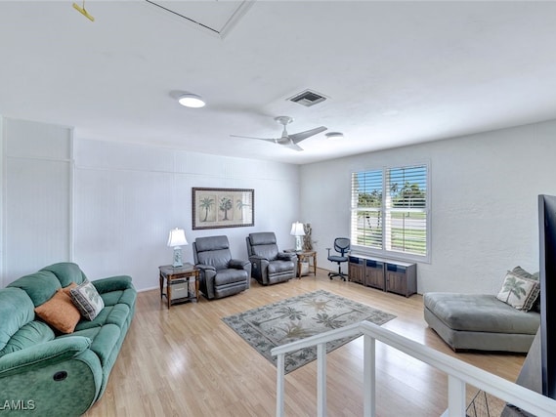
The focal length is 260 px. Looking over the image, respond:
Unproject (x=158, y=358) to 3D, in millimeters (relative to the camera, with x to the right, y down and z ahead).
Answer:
(-1249, 1578, 2753)

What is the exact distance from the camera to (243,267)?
16.2 ft

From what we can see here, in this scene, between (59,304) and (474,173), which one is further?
(474,173)

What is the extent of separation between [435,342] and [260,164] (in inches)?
190

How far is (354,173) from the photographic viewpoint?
5.81m

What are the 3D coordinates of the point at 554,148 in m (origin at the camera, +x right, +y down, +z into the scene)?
(3.52, -0.76, 3.29)

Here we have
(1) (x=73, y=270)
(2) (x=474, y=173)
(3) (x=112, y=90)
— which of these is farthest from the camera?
(2) (x=474, y=173)

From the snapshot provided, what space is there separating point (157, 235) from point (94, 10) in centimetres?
407

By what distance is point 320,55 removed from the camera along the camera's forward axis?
6.22 ft

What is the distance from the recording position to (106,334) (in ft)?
8.02

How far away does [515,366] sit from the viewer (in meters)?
2.56

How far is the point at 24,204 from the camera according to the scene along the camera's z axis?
11.0 ft

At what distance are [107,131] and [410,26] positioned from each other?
4.02 m

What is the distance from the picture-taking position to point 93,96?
2622 mm

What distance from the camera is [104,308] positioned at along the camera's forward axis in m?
3.09

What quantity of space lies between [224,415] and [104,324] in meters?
1.59

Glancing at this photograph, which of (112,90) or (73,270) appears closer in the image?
(112,90)

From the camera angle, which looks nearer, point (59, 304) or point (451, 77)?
point (451, 77)

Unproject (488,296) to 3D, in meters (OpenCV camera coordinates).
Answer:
(2.67, 1.11, 3.29)

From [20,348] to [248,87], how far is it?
282 centimetres

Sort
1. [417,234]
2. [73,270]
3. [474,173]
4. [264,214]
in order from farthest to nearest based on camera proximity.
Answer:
1. [264,214]
2. [417,234]
3. [474,173]
4. [73,270]

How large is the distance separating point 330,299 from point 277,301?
3.02 feet

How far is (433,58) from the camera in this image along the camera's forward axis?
1.93 meters
